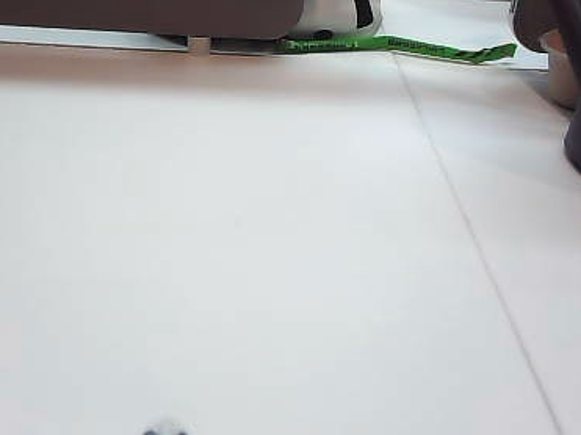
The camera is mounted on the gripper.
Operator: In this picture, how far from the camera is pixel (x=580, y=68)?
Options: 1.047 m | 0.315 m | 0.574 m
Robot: 0.574 m
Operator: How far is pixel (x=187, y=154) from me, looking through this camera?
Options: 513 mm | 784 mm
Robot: 513 mm
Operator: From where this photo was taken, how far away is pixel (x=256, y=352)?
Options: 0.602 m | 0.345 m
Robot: 0.345 m
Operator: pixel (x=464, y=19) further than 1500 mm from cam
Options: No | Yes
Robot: No
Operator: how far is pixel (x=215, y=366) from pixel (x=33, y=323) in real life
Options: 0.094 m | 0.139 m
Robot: 0.094 m
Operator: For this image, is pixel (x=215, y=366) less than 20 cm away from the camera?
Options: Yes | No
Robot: No
